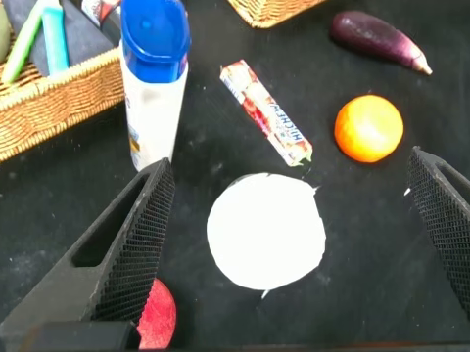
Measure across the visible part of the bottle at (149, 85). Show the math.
Actual size ≈ 3.1 cm
Edge pixels: (124, 85), (184, 85)
Size in the image = 184 - 124 = 60 px
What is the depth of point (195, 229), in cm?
28.5
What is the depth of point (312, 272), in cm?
30.7
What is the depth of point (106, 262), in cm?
7.6
